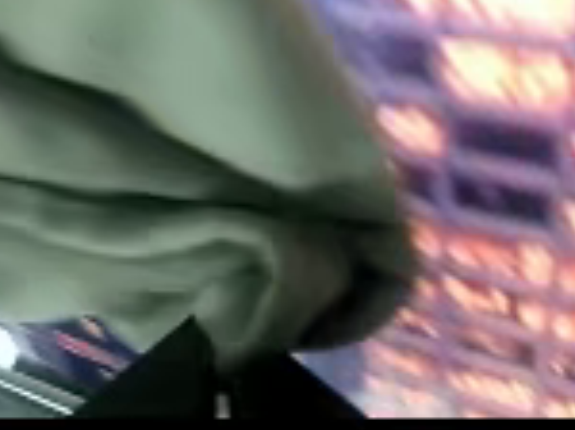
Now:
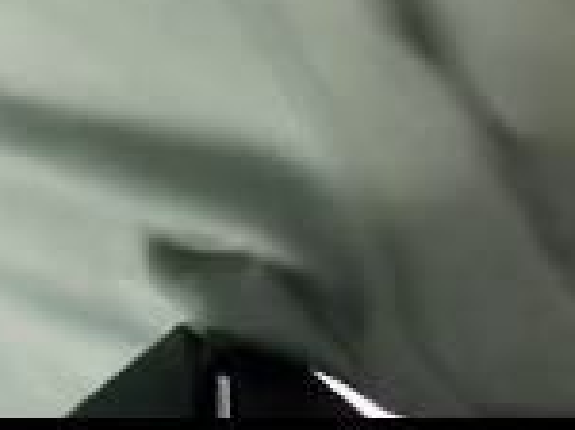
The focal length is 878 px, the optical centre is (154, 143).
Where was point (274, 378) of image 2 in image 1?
on the gripper
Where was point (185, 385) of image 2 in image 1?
on the gripper
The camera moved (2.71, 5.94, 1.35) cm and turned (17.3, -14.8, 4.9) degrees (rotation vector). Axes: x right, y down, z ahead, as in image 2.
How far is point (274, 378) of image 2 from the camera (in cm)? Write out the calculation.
Match in image 1: it moves with the camera, so can't triangulate
Estimated depth ≈ 12.8 cm
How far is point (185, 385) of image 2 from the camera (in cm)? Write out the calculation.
Match in image 1: it moves with the camera, so can't triangulate
Estimated depth ≈ 12.5 cm
